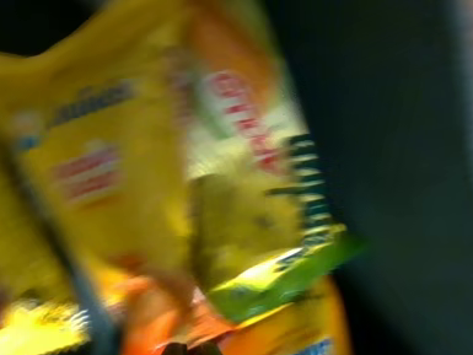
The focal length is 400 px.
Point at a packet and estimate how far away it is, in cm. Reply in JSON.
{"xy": [269, 241], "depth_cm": 11.5}
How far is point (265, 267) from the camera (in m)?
0.11
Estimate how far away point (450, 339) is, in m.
0.11
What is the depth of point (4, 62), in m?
0.10
